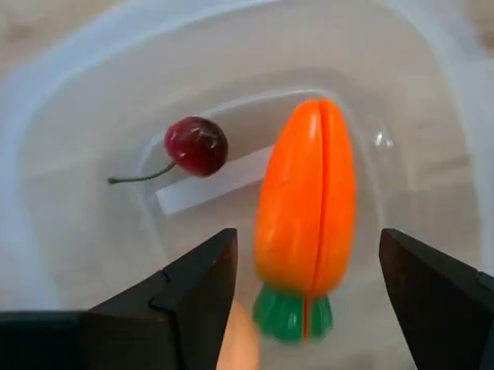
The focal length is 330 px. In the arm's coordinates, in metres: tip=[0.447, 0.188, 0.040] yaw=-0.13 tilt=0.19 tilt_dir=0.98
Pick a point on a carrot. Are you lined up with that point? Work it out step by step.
Carrot: at (305, 210)
Going straight down, the gripper lands at: (316, 245)
Error right in the picture ≈ -0.004 m
Error up in the picture ≈ 0.013 m
Picture right, in the arm's axes = (cos(yaw), sin(yaw)) = (cos(-0.13), sin(-0.13)) = (0.992, -0.130)
Picture up, in the arm's axes = (-sin(yaw), cos(yaw)) = (0.130, 0.992)
Move = error right · picture right + error up · picture up = -0.004 · (0.992, -0.130) + 0.013 · (0.130, 0.992) = (-0.002, 0.013) m
New position = tip + move = (0.447, 0.188) + (-0.002, 0.013) = (0.445, 0.201) m
Length of the move = √((-0.002)² + 0.013²) = 0.013 m
Lined up (within 0.02 m)? 0.013 < 0.02, so yes
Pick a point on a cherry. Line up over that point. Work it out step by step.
Cherry: at (198, 146)
Going straight down, the gripper lands at: (316, 245)
Error right in the picture ≈ -0.040 m
Error up in the picture ≈ 0.031 m
Picture right, in the arm's axes = (cos(yaw), sin(yaw)) = (cos(-0.13), sin(-0.13)) = (0.992, -0.130)
Picture up, in the arm's axes = (-sin(yaw), cos(yaw)) = (0.130, 0.992)
Move = error right · picture right + error up · picture up = -0.040 · (0.992, -0.130) + 0.031 · (0.130, 0.992) = (-0.036, 0.036) m
New position = tip + move = (0.447, 0.188) + (-0.036, 0.036) = (0.411, 0.224) m
Length of the move = √((-0.036)² + 0.036²) = 0.051 m
Lined up before moving (within 0.02 m)? 0.051 ≥ 0.02, so no
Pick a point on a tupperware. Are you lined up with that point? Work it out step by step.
Tupperware: at (46, 154)
Going straight down, the gripper lands at: (316, 245)
Error right in the picture ≈ -0.113 m
Error up in the picture ≈ 0.028 m
Picture right, in the arm's axes = (cos(yaw), sin(yaw)) = (cos(-0.13), sin(-0.13)) = (0.992, -0.130)
Picture up, in the arm's axes = (-sin(yaw), cos(yaw)) = (0.130, 0.992)
Move = error right · picture right + error up · picture up = -0.113 · (0.992, -0.130) + 0.028 · (0.130, 0.992) = (-0.108, 0.042) m
New position = tip + move = (0.447, 0.188) + (-0.108, 0.042) = (0.339, 0.230) m
Length of the move = √((-0.108)² + 0.042²) = 0.116 m
Lined up (within 0.02 m)? 0.116 ≥ 0.02, so no
